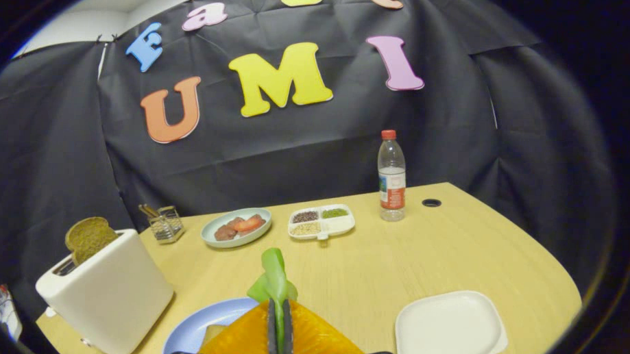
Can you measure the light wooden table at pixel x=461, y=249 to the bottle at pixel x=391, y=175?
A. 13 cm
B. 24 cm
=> B
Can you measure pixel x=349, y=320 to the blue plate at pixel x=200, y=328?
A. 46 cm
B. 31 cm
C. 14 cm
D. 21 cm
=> D
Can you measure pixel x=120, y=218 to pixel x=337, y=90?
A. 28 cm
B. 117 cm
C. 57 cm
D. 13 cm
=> B
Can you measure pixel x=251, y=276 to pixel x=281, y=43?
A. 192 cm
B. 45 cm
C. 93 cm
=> C
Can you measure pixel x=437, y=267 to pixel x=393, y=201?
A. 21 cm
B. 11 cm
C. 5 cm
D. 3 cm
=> A
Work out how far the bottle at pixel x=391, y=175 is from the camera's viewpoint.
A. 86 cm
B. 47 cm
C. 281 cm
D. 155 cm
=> B
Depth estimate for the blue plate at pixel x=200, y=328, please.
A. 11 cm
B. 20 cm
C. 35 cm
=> B
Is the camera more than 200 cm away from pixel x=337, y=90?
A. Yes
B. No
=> B
